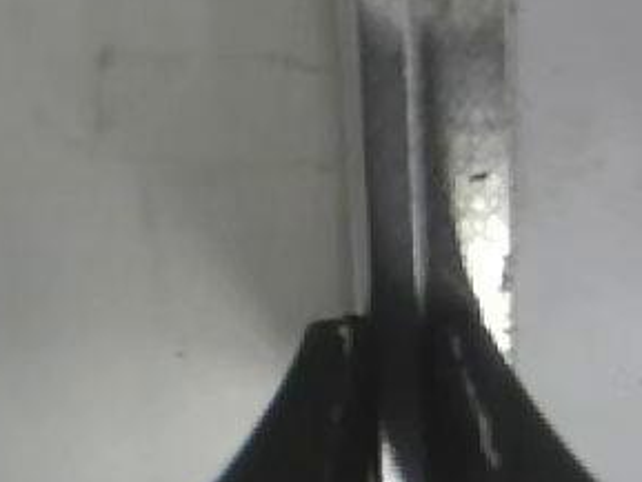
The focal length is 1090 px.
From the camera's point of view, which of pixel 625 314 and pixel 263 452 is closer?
pixel 263 452

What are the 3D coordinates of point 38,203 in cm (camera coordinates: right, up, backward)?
(-3.2, 0.4, -12.6)

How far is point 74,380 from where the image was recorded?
13.6 centimetres

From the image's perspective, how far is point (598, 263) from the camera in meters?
0.12

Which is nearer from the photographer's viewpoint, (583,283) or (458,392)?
(458,392)

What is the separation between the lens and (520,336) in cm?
12.5

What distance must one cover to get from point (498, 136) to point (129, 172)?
0.137 feet

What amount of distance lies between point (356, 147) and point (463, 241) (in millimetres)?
15

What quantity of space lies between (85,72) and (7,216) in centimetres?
1.9

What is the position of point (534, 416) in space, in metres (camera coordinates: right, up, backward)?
(0.019, -0.015, -0.098)

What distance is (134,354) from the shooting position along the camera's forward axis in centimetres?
13.5

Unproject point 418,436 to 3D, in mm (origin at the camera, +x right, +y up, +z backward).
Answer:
(9, -17, -100)

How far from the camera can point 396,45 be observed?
109mm

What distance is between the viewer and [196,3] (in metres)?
0.11

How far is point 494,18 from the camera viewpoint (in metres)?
0.11

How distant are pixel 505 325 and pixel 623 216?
1.8 centimetres

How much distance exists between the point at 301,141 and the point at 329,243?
0.044ft

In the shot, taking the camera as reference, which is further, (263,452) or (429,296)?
(429,296)

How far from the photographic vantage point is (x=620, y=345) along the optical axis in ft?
0.41

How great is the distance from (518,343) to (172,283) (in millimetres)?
41

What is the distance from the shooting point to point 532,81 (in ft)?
0.37
